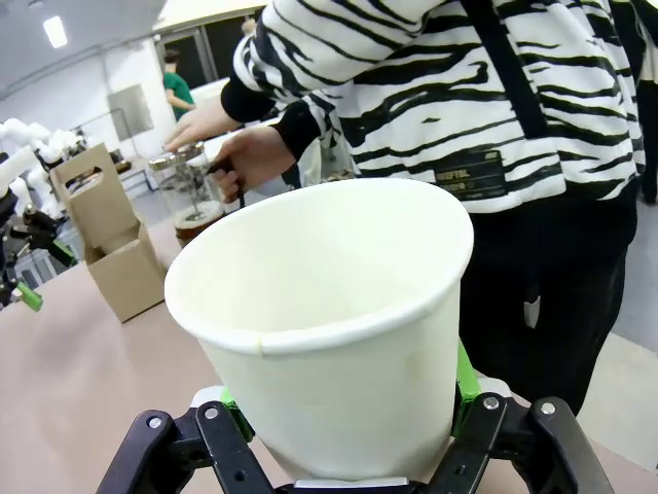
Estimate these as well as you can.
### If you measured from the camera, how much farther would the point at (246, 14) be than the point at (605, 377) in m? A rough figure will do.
4.6m

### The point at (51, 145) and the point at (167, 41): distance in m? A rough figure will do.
4.8m

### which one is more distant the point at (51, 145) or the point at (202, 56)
the point at (202, 56)

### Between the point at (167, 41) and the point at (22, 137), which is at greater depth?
the point at (167, 41)

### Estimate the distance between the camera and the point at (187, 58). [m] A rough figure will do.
5.5m

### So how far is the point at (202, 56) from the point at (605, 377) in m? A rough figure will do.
6.8m

